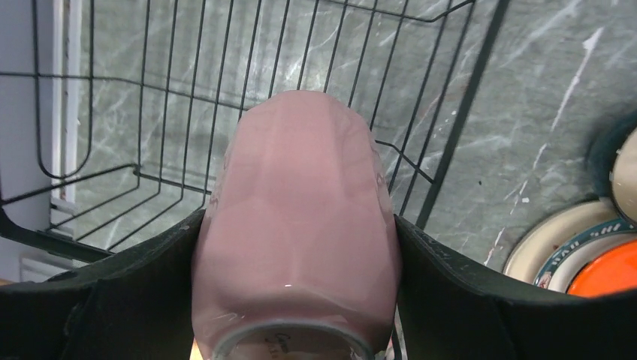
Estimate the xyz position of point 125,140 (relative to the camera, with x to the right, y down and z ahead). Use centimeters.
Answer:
(-22.3, -4.8, 37.3)

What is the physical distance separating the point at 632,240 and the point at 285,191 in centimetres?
38.7

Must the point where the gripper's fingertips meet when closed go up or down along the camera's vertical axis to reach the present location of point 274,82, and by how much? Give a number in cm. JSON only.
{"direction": "up", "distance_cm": 12.2}

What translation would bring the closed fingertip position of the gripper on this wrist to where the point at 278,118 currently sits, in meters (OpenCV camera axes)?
(-0.011, -0.044, -0.012)

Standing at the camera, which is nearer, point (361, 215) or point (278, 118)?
point (361, 215)

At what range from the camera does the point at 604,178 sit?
0.287 m

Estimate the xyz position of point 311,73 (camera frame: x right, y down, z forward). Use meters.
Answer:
(-0.006, -0.112, 0.334)

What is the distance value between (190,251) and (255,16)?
286mm

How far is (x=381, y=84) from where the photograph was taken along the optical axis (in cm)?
33.1

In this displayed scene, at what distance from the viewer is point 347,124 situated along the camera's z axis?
14.2cm

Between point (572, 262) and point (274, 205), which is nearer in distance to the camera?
point (274, 205)

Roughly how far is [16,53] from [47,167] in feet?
0.445

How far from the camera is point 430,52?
31.8 cm

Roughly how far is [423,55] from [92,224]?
442 millimetres

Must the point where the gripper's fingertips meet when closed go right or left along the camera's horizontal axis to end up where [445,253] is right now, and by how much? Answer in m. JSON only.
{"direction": "right", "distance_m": 0.045}

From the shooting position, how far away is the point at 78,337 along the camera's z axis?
5.9cm

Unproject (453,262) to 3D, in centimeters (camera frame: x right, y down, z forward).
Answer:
(3.7, 2.2, 8.9)

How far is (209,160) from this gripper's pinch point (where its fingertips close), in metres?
0.254

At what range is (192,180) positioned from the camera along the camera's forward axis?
0.380 metres

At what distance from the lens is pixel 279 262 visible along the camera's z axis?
86 mm

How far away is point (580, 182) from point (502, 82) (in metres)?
0.140

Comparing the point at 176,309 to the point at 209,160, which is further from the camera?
the point at 209,160

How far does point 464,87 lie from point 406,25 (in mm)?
84

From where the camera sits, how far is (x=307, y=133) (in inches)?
5.04

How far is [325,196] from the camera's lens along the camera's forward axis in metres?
0.102

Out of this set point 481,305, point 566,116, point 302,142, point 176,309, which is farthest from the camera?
point 566,116

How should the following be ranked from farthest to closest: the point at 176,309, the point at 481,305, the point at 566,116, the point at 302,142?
the point at 566,116 > the point at 302,142 > the point at 176,309 > the point at 481,305
